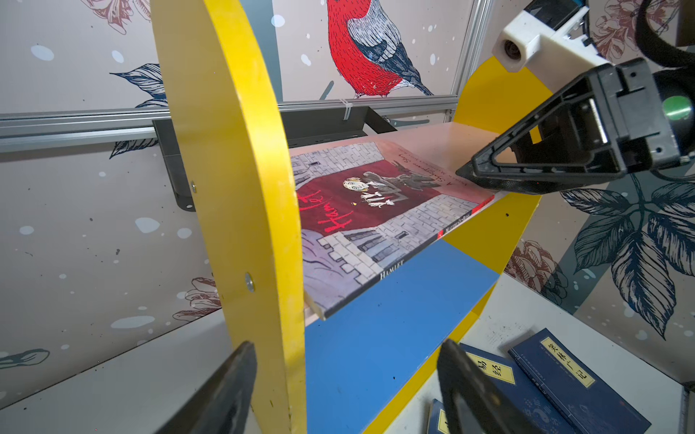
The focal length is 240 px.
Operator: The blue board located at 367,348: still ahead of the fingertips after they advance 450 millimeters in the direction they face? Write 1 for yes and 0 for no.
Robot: 0
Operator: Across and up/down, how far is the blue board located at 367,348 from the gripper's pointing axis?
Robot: 0.037 meters right, 0.260 meters down.
